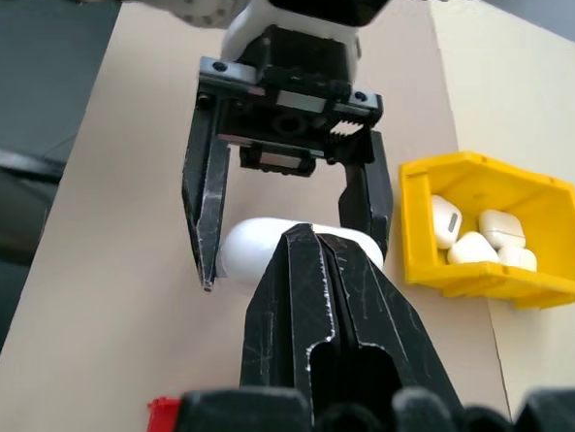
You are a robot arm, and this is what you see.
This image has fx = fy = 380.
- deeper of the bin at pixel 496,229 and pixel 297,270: bin at pixel 496,229
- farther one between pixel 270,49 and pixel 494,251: pixel 494,251
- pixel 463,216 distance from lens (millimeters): 393
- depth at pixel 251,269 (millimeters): 113
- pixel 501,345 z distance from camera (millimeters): 350
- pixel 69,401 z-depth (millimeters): 220
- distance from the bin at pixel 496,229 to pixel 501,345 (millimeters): 112
